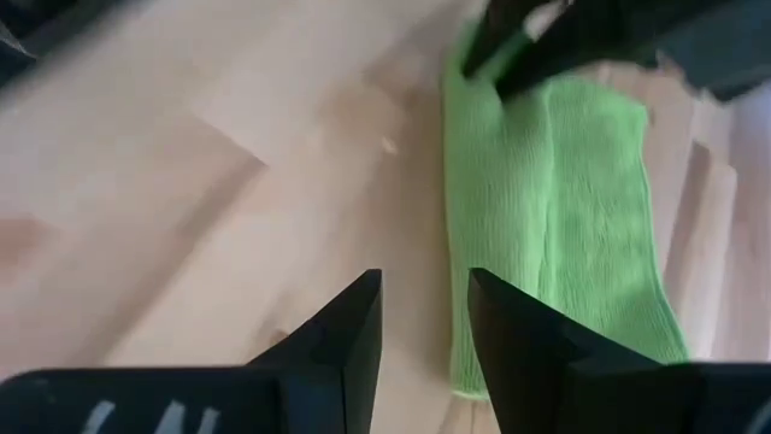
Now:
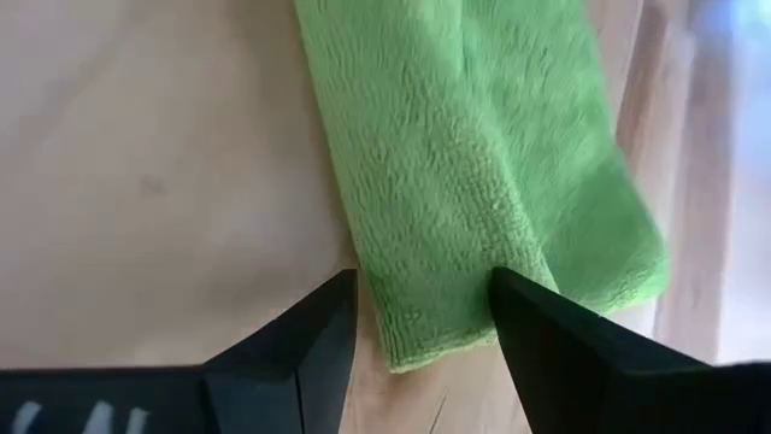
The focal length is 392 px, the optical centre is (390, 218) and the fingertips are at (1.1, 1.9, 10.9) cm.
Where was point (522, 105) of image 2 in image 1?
[589, 236]
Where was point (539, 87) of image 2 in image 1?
[603, 225]
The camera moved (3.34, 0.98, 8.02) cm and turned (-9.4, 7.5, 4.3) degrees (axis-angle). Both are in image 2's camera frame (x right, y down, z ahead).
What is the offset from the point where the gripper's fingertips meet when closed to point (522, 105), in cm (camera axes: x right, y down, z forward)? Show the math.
In image 1: (589, 236)
Lens distortion: small
With the camera's turn undone = (589, 236) rotated by (9.4, -7.5, -4.3) degrees = (528, 160)
Disparity in y = 160 - 105 = 55 px
Pixels from centre = 160 - 218 = -58 px
Depth = (focal length · move down - pixels from centre · move ahead) / disparity = (392 · 0.98 - (-58) · 8.02) / 55 = (384.16 - (-465.16)) / 55 = 849.32 / 55 = 15.4 cm
Right of the camera = (x - centre x) · depth / focal length = (522 - 390) · 15.4 / 392 = 5.2 cm
Down from the camera = (y - centre y) · depth / focal length = (105 - 218) · 15.4 / 392 = -4.4 cm
From the fingertips = (right, down, depth) - fingertips = (5.2, -4.4, 15.4) - (1.1, 1.9, 10.9) = (4.1, -6.3, 4.5) cm
Between the fingers? no
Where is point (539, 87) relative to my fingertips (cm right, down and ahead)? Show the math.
In image 1: (603, 225)
Lens distortion: small
With the camera's turn undone = (603, 225) rotated by (9.4, -7.5, -4.3) degrees = (540, 148)
Disparity in y = 148 - 87 = 61 px
Pixels from centre = 148 - 218 = -70 px
Depth = (focal length · move down - pixels from centre · move ahead) / disparity = (392 · 0.98 - (-70) · 8.02) / 61 = (384.16 - (-561.4)) / 61 = 945.56 / 61 = 15.5 cm
Right of the camera = (x - centre x) · depth / focal length = (539 - 390) · 15.5 / 392 = 5.9 cm
Down from the camera = (y - centre y) · depth / focal length = (87 - 218) · 15.5 / 392 = -5.2 cm
From the fingertips = (right, down, depth) - fingertips = (5.9, -5.2, 15.5) - (1.1, 1.9, 10.9) = (4.8, -7.1, 4.6) cm
Between the fingers? no
